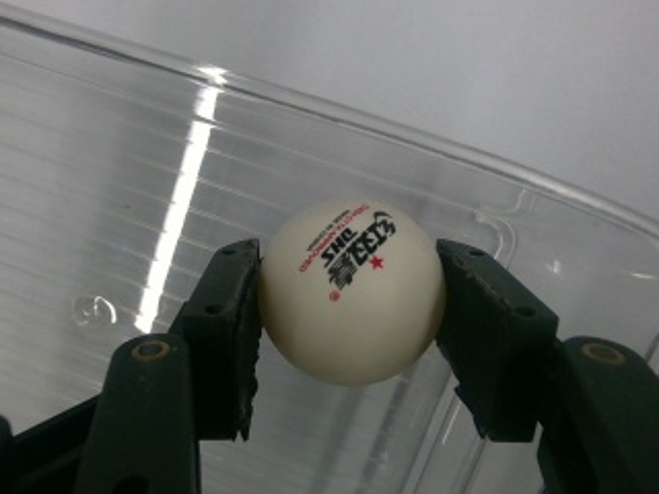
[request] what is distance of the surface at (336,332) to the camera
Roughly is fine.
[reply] approximately 7 centimetres
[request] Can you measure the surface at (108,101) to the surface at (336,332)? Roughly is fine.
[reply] approximately 13 centimetres
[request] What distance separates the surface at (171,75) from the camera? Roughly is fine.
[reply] approximately 15 centimetres
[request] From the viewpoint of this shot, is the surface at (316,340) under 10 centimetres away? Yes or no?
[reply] yes
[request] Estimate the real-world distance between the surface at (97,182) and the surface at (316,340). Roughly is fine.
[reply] approximately 12 centimetres
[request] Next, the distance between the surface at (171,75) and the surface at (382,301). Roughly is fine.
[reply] approximately 12 centimetres
